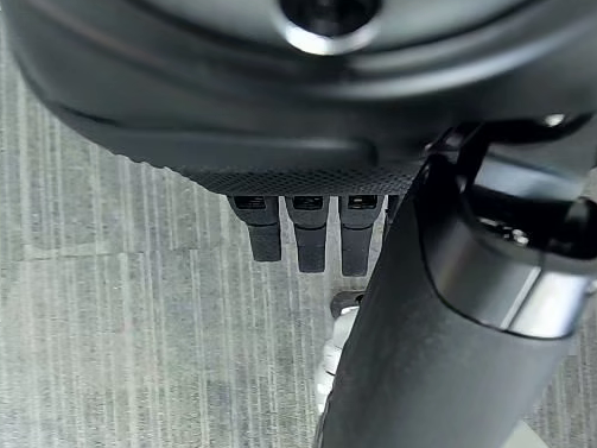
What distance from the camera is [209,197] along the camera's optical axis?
0.61 meters

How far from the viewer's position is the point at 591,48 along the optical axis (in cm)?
4.9

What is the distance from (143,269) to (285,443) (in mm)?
369

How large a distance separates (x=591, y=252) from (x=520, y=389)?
3.0 centimetres

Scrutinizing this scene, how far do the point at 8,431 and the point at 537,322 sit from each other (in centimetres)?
78.5

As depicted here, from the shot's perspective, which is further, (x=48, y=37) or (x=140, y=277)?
(x=140, y=277)

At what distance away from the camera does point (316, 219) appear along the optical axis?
14.0cm

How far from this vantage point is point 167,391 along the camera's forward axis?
0.59 metres

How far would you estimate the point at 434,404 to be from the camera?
0.07 m

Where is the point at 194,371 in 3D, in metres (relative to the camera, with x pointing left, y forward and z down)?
(0.169, 0.591, 0.241)

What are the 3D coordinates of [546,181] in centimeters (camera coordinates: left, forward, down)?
(-4.3, 5.9, -0.8)

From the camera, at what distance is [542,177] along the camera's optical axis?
5.9 cm

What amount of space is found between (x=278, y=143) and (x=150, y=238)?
0.59 m

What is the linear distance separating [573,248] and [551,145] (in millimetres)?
18

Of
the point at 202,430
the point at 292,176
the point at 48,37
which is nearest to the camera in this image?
the point at 48,37

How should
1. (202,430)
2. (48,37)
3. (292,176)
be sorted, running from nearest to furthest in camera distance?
(48,37) < (292,176) < (202,430)

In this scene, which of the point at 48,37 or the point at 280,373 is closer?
the point at 48,37

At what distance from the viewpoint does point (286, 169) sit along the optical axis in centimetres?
7.7

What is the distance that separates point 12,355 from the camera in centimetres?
59.7

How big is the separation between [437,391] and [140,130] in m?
0.08

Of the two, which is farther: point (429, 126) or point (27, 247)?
point (27, 247)

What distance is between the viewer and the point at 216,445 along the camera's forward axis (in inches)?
22.83

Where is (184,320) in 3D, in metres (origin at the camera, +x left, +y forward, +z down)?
(0.184, 0.599, 0.158)
